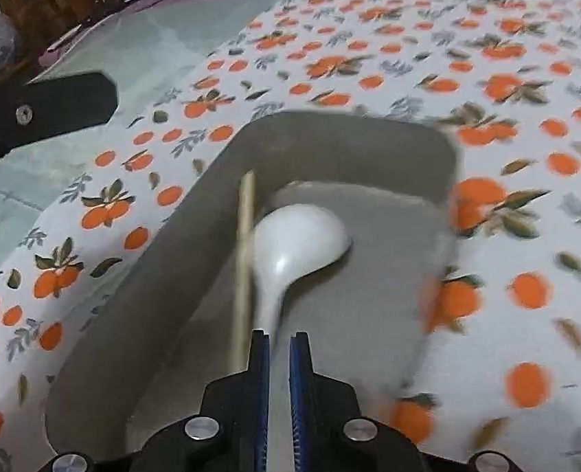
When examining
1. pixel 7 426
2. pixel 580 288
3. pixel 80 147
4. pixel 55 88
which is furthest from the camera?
pixel 80 147

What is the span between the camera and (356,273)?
213mm

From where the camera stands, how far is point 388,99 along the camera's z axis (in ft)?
1.032

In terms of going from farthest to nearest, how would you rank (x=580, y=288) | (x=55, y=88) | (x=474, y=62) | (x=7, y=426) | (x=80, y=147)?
(x=80, y=147) → (x=474, y=62) → (x=7, y=426) → (x=580, y=288) → (x=55, y=88)

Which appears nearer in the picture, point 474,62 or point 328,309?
point 328,309

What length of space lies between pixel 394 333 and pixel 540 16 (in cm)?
42.1

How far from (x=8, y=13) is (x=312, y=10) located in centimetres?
180.0

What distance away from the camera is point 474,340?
6.90 inches

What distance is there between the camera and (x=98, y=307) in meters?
0.247

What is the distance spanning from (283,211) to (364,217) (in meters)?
0.047

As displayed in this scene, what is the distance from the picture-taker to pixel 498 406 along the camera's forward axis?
0.152 metres

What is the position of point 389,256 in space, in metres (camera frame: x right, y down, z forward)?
(0.051, 0.011, 0.215)

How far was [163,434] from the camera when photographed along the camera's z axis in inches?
2.89

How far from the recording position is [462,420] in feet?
0.504

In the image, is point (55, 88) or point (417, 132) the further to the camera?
point (417, 132)

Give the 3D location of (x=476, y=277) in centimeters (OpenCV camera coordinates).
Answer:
(9.3, 2.0, 19.6)

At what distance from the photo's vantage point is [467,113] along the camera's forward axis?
0.282 meters

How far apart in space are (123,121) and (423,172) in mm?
340

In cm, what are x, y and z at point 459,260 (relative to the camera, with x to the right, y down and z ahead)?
(8.7, 1.2, 20.6)

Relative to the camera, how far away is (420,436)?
154mm

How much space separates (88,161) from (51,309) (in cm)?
18.6

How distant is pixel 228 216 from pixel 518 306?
161 mm
